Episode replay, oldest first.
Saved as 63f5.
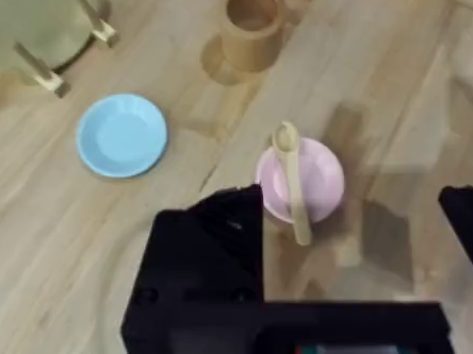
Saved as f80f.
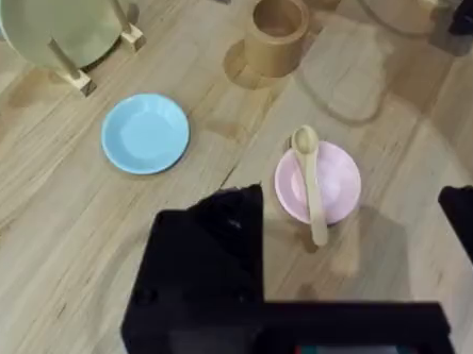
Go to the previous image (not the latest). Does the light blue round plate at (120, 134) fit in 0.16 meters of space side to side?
Yes.
